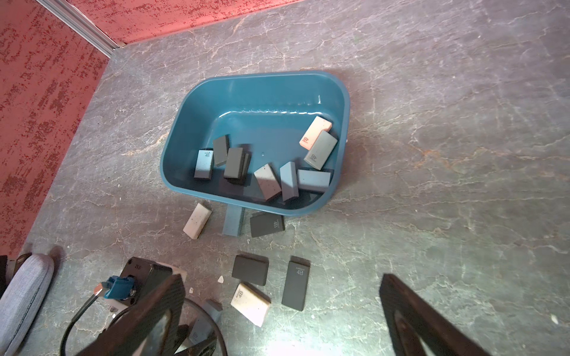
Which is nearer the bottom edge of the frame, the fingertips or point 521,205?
The fingertips are nearer the bottom of the frame than point 521,205.
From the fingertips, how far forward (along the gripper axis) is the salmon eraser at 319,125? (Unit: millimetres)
214mm from the fingertips.
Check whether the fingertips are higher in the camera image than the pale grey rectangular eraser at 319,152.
No.
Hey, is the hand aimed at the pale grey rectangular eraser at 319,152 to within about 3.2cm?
No
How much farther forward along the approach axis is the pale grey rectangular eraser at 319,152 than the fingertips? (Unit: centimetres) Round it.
18cm more.
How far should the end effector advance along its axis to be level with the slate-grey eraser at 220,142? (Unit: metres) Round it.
Looks like 0.25m.
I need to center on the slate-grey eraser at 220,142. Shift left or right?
It's left for the slate-grey eraser at 220,142.
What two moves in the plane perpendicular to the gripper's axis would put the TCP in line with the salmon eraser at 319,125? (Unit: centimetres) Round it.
Shift 5cm right and 2cm up.
